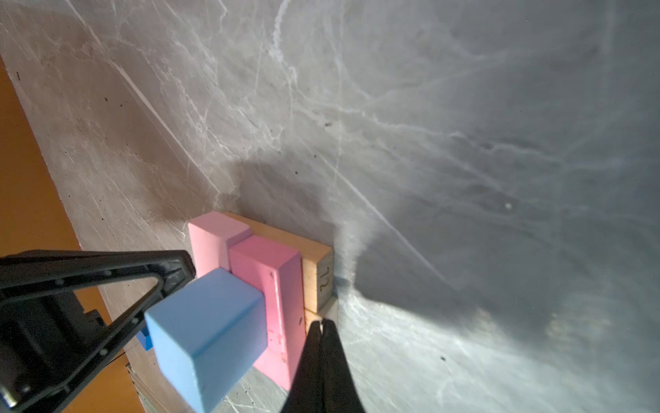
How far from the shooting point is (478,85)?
63 millimetres

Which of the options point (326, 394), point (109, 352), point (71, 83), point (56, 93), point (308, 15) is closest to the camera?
point (326, 394)

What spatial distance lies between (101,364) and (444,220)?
159mm

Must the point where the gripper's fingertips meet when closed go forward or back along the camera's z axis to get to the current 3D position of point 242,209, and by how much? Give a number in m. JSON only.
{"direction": "forward", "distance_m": 0.040}

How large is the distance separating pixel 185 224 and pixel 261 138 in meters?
0.112

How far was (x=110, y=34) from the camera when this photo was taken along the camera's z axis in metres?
0.163

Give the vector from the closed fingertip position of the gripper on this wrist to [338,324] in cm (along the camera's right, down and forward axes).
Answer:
(0.9, 0.8, 2.3)

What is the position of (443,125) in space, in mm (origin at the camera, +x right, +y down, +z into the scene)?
(37, -21, 70)

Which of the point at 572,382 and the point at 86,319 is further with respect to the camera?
the point at 86,319

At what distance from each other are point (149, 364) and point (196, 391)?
0.457 meters

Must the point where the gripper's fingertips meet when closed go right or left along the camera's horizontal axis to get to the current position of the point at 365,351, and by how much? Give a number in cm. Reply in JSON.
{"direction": "right", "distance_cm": 2.2}

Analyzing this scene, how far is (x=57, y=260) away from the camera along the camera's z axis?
0.106 m

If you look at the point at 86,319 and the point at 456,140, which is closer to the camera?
the point at 456,140

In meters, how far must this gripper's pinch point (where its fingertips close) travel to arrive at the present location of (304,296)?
0.015

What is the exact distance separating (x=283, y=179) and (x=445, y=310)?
0.274 feet

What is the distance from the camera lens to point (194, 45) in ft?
0.391

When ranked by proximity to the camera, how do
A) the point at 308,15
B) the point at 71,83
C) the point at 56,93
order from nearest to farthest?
the point at 308,15, the point at 71,83, the point at 56,93

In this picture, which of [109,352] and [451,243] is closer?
[451,243]

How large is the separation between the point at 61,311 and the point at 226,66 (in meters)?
0.137

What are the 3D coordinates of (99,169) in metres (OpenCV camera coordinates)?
(-0.248, -0.033, 0.257)

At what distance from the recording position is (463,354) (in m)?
0.086

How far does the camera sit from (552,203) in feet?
0.201

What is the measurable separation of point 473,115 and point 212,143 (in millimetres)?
126

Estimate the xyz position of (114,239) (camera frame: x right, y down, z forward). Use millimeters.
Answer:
(-268, 47, 298)

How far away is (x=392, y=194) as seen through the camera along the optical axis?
84 millimetres

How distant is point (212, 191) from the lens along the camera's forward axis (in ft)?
0.480

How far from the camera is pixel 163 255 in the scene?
0.391ft
